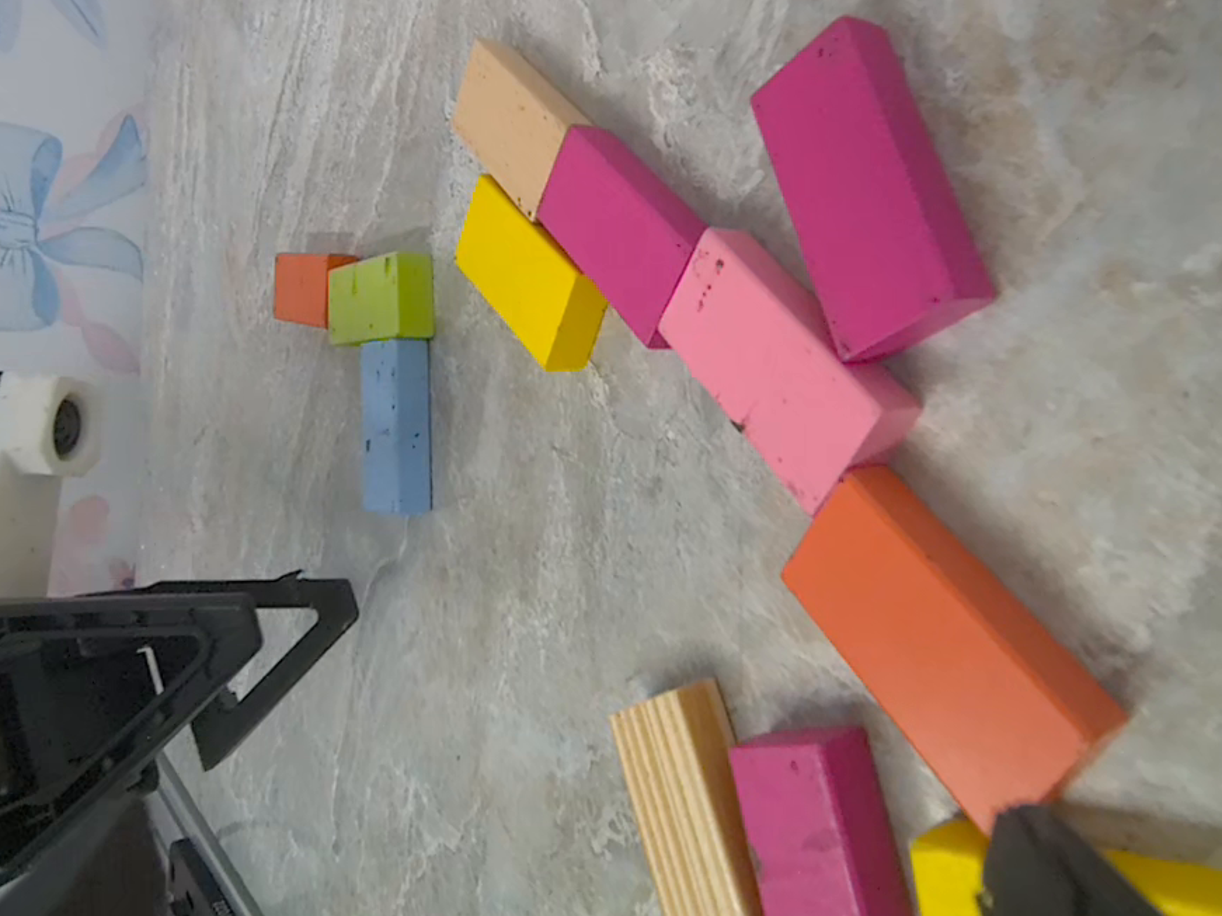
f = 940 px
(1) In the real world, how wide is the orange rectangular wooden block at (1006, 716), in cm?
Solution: 3.2
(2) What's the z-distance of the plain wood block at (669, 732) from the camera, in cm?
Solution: 23.2
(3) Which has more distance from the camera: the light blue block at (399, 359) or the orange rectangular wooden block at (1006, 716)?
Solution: light blue block
